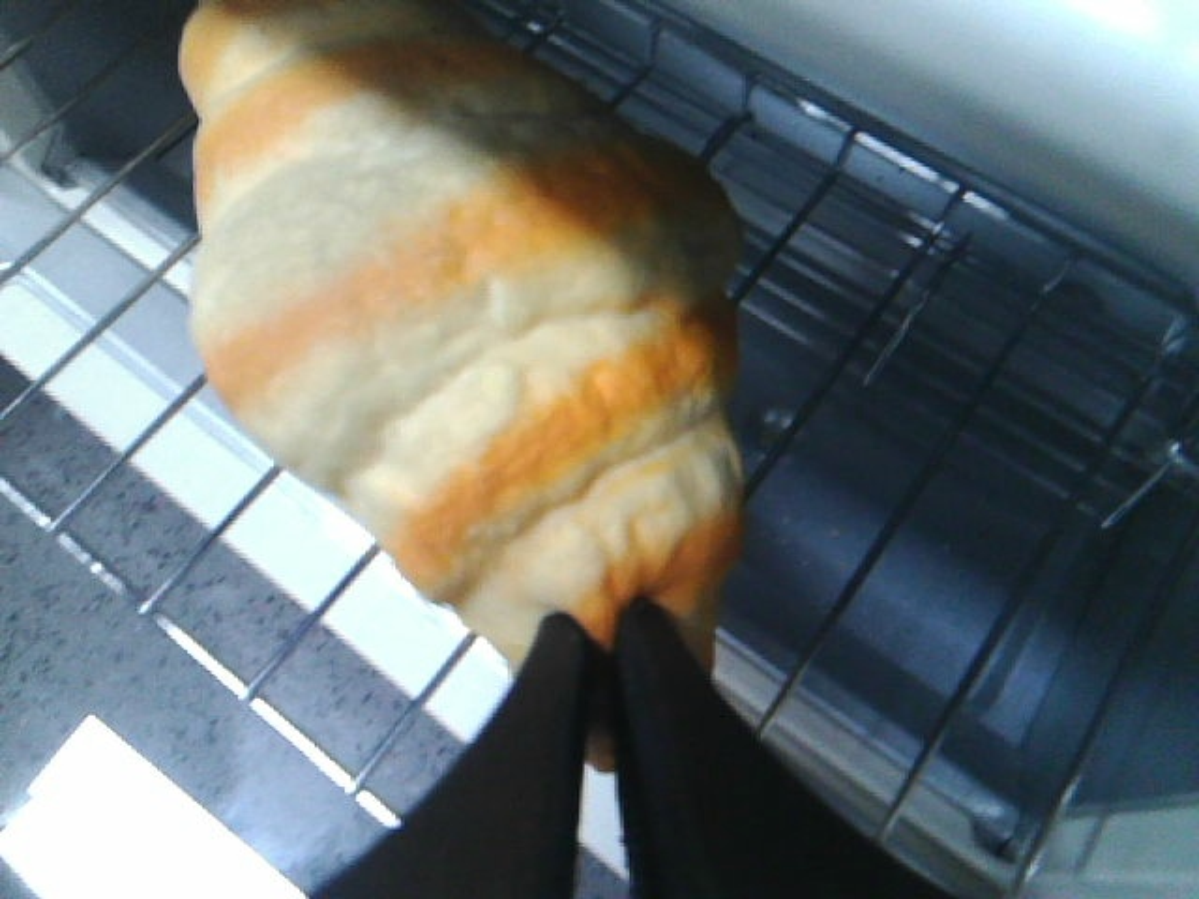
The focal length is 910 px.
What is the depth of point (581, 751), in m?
0.081
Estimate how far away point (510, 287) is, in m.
0.115
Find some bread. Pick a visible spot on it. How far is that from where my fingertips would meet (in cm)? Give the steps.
Where the fingertips would meet: pixel (612, 679), depth ≈ 11.7 cm
Bread: pixel (469, 338), depth ≈ 11.5 cm
Ahead = object depth − fingertip depth = 11.5 − 11.7 = -0.2 cm
Right of the fingertips ≈ -1.8 cm
Down from the fingertips ≈ -4.3 cm
Straight-line distance = √(ahead² + right² + down²) = √((-0.2)² + (-1.8)² + (-4.3)²) = 4.7 cm
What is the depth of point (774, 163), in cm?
25.8
